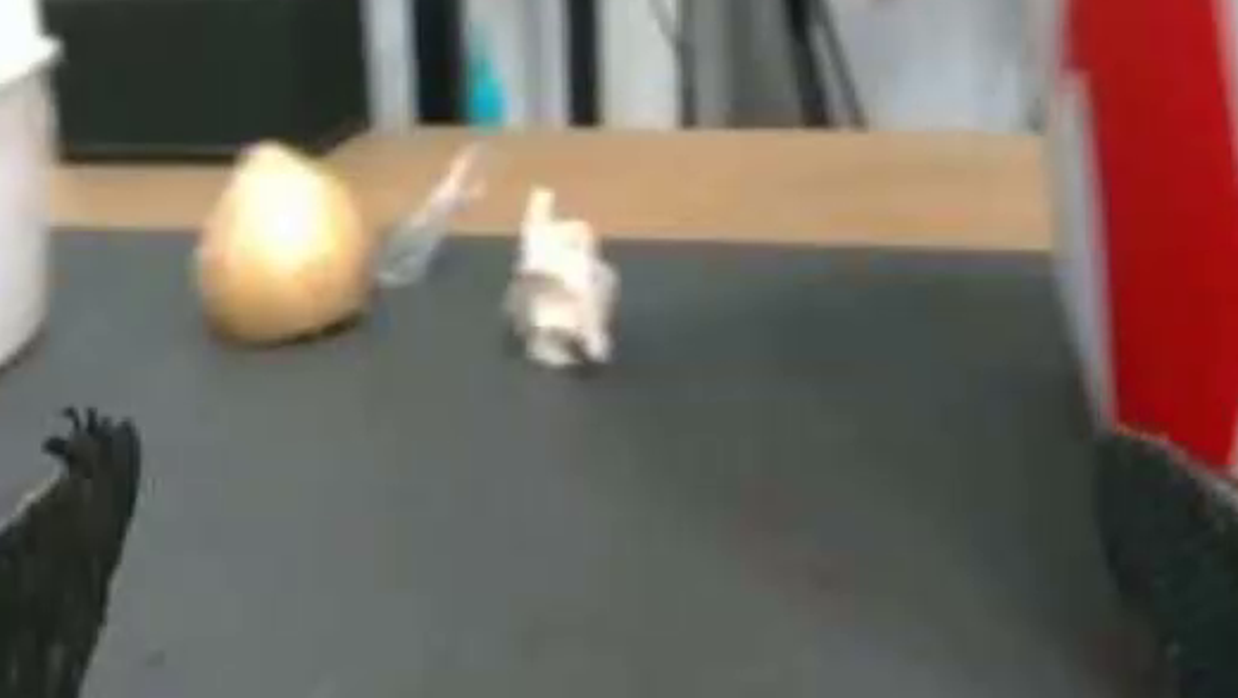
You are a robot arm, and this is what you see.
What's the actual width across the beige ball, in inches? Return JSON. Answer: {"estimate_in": 3}
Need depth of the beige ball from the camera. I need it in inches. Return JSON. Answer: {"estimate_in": 19}
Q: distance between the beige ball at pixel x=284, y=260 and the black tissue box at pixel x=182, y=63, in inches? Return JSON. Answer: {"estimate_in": 16}
